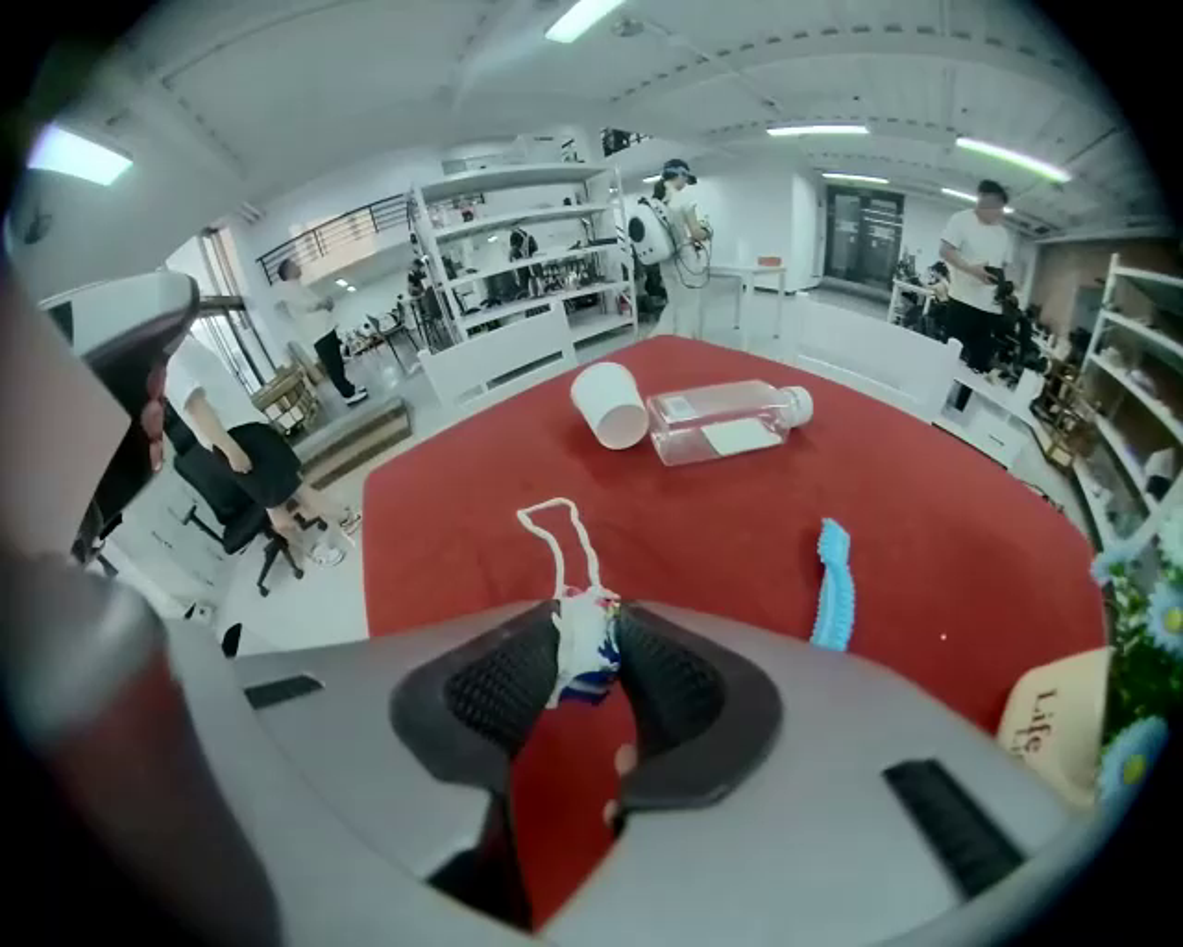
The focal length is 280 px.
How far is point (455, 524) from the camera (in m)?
0.23
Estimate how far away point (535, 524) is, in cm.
22.5
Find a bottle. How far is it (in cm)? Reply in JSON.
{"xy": [712, 422], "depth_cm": 23.1}
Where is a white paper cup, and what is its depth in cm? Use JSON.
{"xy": [605, 396], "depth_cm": 25.3}
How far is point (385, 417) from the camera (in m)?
2.17
